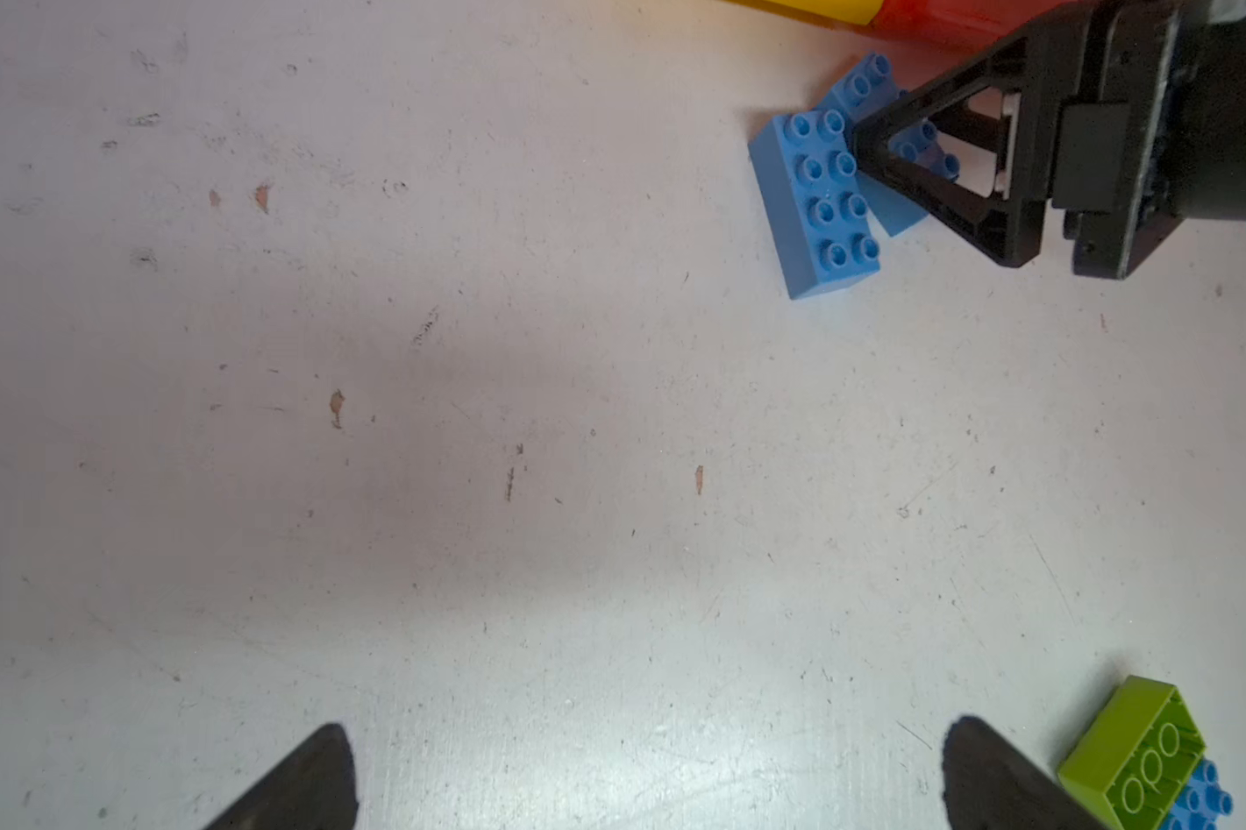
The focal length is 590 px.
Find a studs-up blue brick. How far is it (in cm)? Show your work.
Position in the image: (801, 160)
Opposite edges: (791, 115), (838, 288)
Size in the image = √((838 − 791)² + (288 − 115)²) = 179 px
True size ≈ 6.5 cm
Distance from the camera = focal length × true size / size in the image = 590 × 6.5 / 179 = 21.4 cm
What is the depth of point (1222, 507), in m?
0.32
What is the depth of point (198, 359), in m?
0.17
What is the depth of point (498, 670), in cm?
18.6
